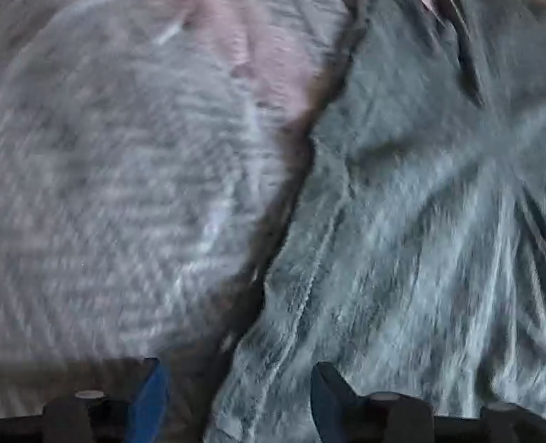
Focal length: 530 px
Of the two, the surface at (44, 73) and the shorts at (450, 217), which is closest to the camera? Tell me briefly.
That would be the surface at (44, 73).
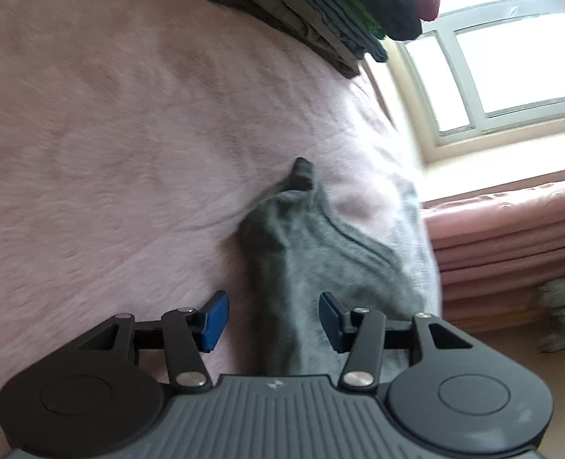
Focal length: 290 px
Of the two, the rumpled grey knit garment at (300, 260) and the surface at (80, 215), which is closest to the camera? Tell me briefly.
That would be the surface at (80, 215).
